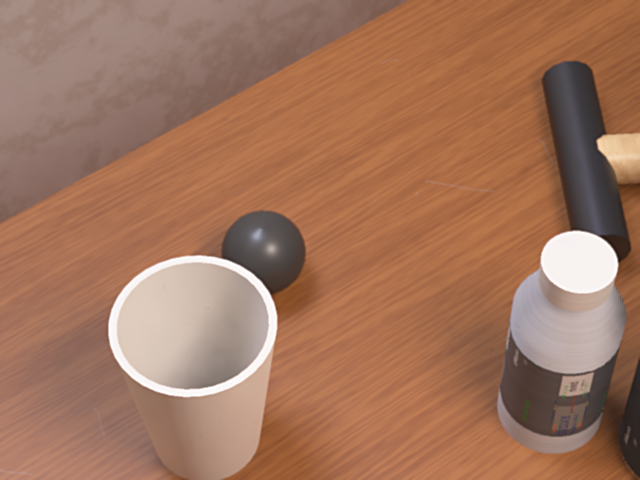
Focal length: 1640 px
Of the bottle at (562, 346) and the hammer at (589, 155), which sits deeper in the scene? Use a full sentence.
Of the bottle at (562, 346) and the hammer at (589, 155), the one farther from the camera is the hammer.
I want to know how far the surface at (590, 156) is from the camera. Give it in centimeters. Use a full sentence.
The range from the camera to the surface at (590, 156) is 79.2 cm.
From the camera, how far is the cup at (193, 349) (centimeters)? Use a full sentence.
Along the camera's viewing axis, the cup at (193, 349) is 72.0 cm out.
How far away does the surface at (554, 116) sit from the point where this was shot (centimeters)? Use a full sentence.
Looking through the camera, the surface at (554, 116) is about 81.6 cm away.
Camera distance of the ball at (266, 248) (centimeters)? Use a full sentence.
The camera sees the ball at (266, 248) at a depth of 74.8 cm.
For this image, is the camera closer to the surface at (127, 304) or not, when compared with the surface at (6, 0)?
Yes.
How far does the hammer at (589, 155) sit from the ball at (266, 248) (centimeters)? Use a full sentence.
As the crow flies, the ball at (266, 248) to the hammer at (589, 155) is 16.7 cm.
